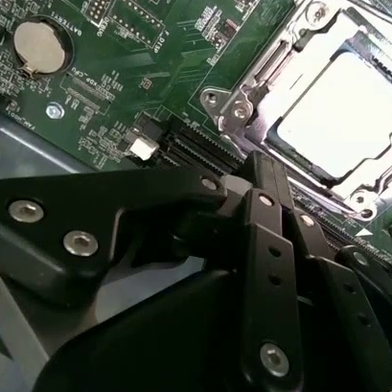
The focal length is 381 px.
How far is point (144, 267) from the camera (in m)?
0.108
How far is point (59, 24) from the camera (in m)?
0.150
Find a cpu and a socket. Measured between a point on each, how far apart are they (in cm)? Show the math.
Cpu: pixel (345, 116), depth ≈ 15.6 cm
Socket: pixel (244, 91), depth ≈ 15.5 cm
Difference across the image ≈ 4.3 cm
Depth difference = 15.6 - 15.5 = 0.1 cm
Total distance = √(difference across the image² + depth difference²) = √(4.3² + 0.1²) = 4.3 cm
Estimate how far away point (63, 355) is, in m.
0.059
